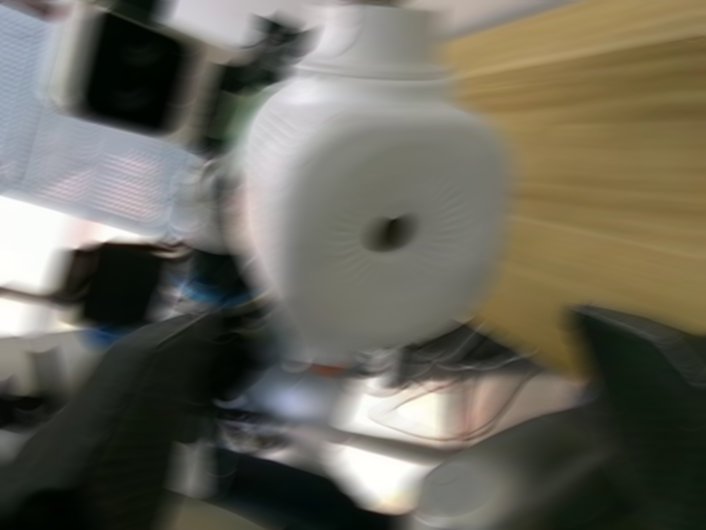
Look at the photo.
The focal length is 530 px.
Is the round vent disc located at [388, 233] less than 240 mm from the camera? yep
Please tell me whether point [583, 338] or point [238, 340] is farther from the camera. point [238, 340]
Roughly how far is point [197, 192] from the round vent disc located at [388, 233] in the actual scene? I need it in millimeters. 244
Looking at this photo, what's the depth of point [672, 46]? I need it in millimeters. 369
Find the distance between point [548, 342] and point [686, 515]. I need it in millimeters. 337
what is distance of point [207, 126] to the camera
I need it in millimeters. 202
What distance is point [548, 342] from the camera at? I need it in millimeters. 391
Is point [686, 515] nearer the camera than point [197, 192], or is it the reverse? point [686, 515]
